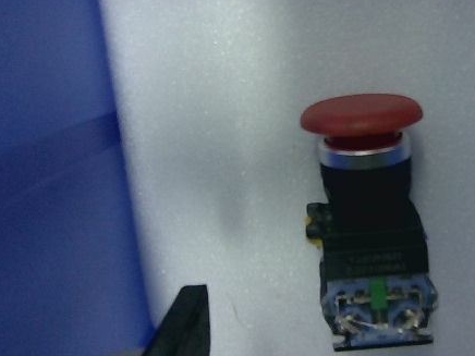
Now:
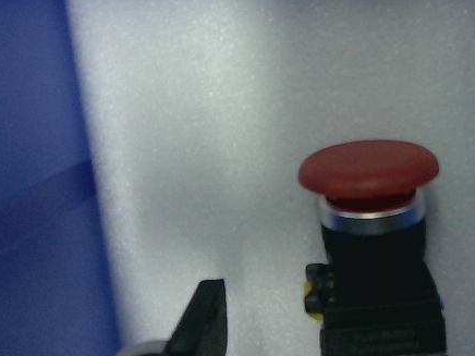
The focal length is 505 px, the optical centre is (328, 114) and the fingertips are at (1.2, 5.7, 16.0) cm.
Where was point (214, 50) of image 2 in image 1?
[225, 15]
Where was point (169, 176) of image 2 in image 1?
[186, 126]
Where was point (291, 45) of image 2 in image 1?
[294, 10]
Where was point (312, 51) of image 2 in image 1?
[312, 16]
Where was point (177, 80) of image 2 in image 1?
[192, 41]
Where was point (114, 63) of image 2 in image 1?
[137, 26]
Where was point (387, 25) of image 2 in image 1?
out of view
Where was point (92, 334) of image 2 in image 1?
[116, 266]
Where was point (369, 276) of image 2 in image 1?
[362, 208]
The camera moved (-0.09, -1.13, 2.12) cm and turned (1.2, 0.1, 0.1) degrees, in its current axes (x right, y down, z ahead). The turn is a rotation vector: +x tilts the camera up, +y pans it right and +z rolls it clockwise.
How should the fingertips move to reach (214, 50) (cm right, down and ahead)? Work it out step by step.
Same point in image 1: (225, 15)
Lens distortion: small
Corrected for the turn = (225, 15) rotated by (-1.2, -0.1, -0.1) degrees = (224, 26)
Disparity in y = 26 - 50 = -24 px
Pixels from centre = 26 - 114 = -88 px
Depth = (focal length * move down - pixels from centre * move ahead) / disparity = (505 * (-1.13) - (-88) * 2.12) / (-24) = (-570.65 - (-186.56)) / (-24) = -384.09 / (-24) = 16.0 cm
Right of the camera = (x - centre x) * depth / focal length = (214 - 328) * 16.0 / 505 = -3.6 cm
Down from the camera = (y - centre y) * depth / focal length = (50 - 114) * 16.0 / 505 = -2.0 cm
Offset = (right, down, depth) - fingertips = (-3.6, -2.0, 16.0) - (1.2, 5.7, 16.0) = (-4.8, -7.7, 0.0) cm
Would the fingertips close on that exact spot? no
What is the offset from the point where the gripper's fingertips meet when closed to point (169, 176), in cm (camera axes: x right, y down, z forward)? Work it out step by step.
Same point in image 1: (186, 126)
Lens distortion: small
Corrected for the turn = (186, 126) rotated by (-1.2, -0.1, -0.1) degrees = (185, 137)
Disparity in y = 137 - 176 = -39 px
Pixels from centre = 137 - 114 = 23 px
Depth = (focal length * move down - pixels from centre * move ahead) / disparity = (505 * (-1.13) - 23 * 2.12) / (-39) = (-570.65 - 48.76) / (-39) = -619.41 / (-39) = 15.9 cm
Right of the camera = (x - centre x) * depth / focal length = (169 - 328) * 15.9 / 505 = -5.0 cm
Down from the camera = (y - centre y) * depth / focal length = (176 - 114) * 15.9 / 505 = 2.0 cm
Offset = (right, down, depth) - fingertips = (-5.0, 2.0, 15.9) - (1.2, 5.7, 16.0) = (-6.2, -3.7, -0.1) cm
Would the fingertips close on that exact spot? no
